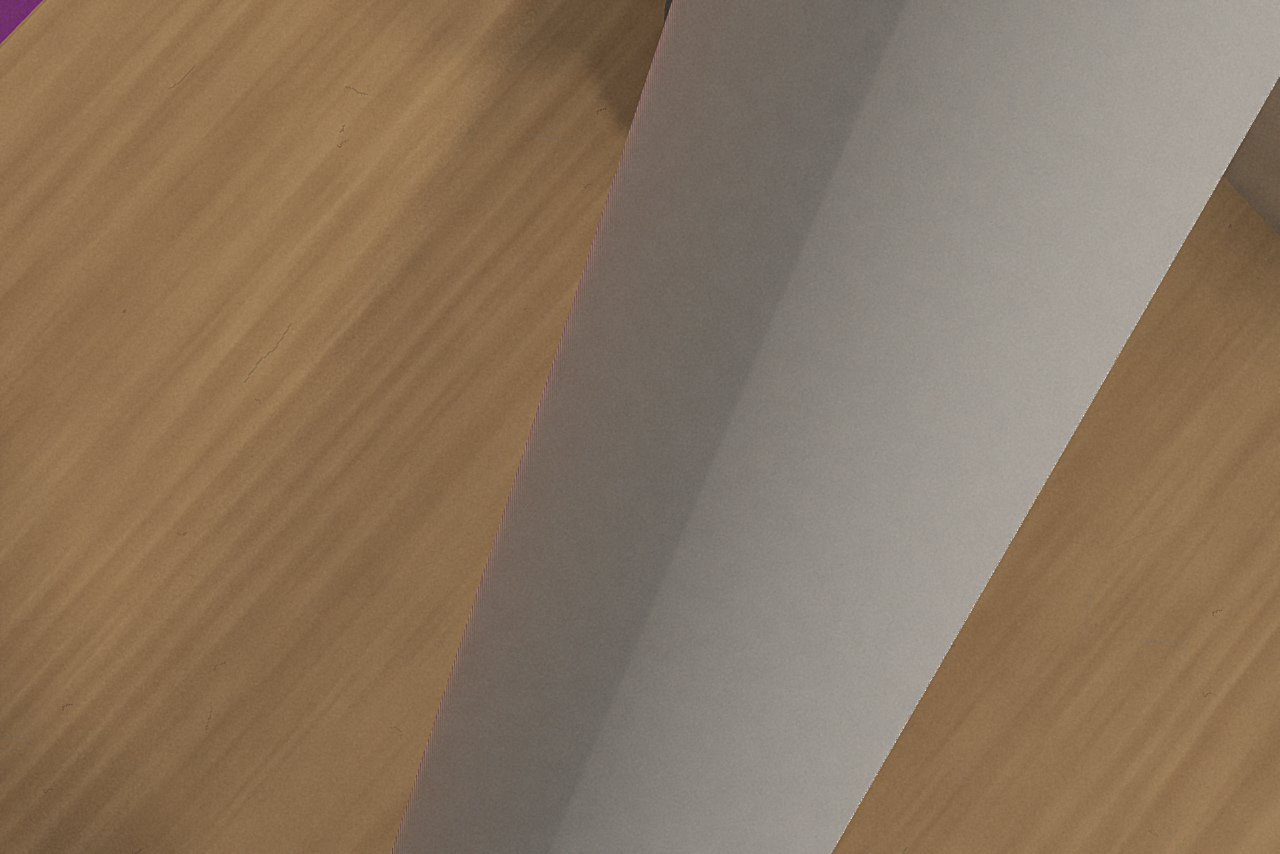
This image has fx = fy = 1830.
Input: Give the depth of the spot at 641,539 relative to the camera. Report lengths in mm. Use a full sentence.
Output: From the lens, the spot at 641,539 is about 205 mm away.
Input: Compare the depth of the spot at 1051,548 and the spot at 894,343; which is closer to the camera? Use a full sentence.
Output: When the spot at 1051,548 and the spot at 894,343 are compared by distance to the camera, the closer is the spot at 894,343.
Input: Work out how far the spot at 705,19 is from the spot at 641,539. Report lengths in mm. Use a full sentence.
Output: A straight line from the spot at 705,19 to the spot at 641,539 would be 59 mm long.
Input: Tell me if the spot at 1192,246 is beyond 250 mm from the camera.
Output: yes
